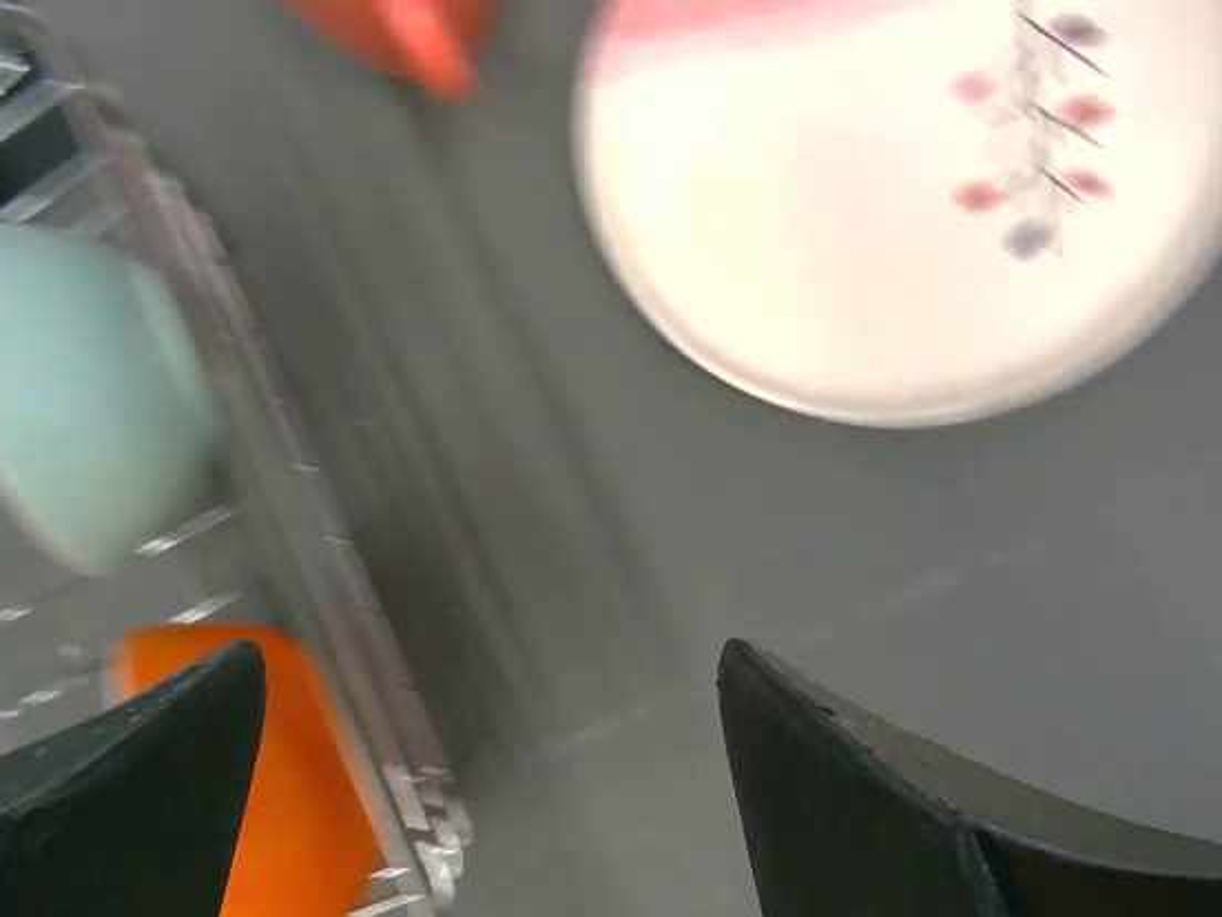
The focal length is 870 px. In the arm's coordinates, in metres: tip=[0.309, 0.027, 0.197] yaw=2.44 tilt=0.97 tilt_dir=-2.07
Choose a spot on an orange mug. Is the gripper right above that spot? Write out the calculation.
Orange mug: pixel (421, 43)
Spot straight below the gripper: (630, 625)
Gap right in the picture ≈ -0.047 m
Gap up in the picture ≈ 0.171 m
Picture right, in the arm's axes = (cos(yaw), sin(yaw)) = (cos(2.44), sin(2.44)) = (-0.764, 0.645)
Picture up, in the arm's axes = (-sin(yaw), cos(yaw)) = (-0.645, -0.764)
Move = gap right × picture right + gap up × picture up = -0.047 × (-0.764, 0.645) + 0.171 × (-0.645, -0.764) = (-0.074, -0.161) m
Target = tip + move = (0.309, 0.027) + (-0.074, -0.161) = (0.235, -0.134) m
Length of the move = √((-0.074)² + (-0.161)²) = 0.177 m
Lined up (within 0.02 m)? 0.177 ≥ 0.02, so no
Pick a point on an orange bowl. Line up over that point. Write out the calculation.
Orange bowl: pixel (304, 858)
Spot straight below the gripper: (630, 625)
Gap right in the picture ≈ -0.071 m
Gap up in the picture ≈ -0.059 m
Picture right, in the arm's axes = (cos(yaw), sin(yaw)) = (cos(2.44), sin(2.44)) = (-0.764, 0.645)
Picture up, in the arm's axes = (-sin(yaw), cos(yaw)) = (-0.645, -0.764)
Move = gap right × picture right + gap up × picture up = -0.071 × (-0.764, 0.645) + (-0.059) × (-0.645, -0.764) = (0.092, -0.001) m
Target = tip + move = (0.309, 0.027) + (0.092, -0.001) = (0.401, 0.026) m
Length of the move = √(0.092² + (-0.001)²) = 0.092 m
Already lined up (within 0.02 m)? 0.092 ≥ 0.02, so no
